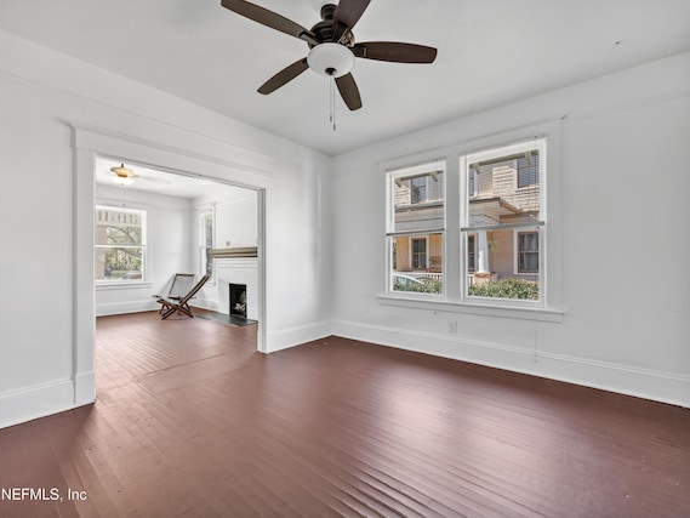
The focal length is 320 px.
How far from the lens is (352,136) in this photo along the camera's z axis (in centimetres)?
428

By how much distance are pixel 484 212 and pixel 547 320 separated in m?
1.29

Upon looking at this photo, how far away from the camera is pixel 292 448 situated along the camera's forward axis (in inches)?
80.5

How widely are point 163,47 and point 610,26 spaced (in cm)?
329

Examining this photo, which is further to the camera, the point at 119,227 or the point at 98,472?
the point at 119,227

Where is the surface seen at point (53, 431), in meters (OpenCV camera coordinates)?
(-2.03, 1.20, 2.21)

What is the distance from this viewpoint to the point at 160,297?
23.1 ft

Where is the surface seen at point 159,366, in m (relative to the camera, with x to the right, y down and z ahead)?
(-2.05, 1.19, 3.51)

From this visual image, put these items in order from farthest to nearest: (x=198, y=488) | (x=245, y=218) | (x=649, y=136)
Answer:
1. (x=245, y=218)
2. (x=649, y=136)
3. (x=198, y=488)

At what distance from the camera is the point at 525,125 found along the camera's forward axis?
11.0 feet

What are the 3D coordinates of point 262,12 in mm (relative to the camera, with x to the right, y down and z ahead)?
(-446, -1324, 1721)

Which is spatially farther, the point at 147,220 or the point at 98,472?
the point at 147,220

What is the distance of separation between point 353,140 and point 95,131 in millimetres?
2875

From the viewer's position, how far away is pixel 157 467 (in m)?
1.83

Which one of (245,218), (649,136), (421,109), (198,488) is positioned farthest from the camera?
(245,218)

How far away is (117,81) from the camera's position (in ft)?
9.20

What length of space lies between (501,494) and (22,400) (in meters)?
3.26

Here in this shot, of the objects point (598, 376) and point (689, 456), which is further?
point (598, 376)

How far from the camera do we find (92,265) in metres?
2.70

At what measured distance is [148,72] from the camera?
2.77 m

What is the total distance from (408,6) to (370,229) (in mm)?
2811

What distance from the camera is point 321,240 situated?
16.2 ft

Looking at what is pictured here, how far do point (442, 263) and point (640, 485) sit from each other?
2.55 metres
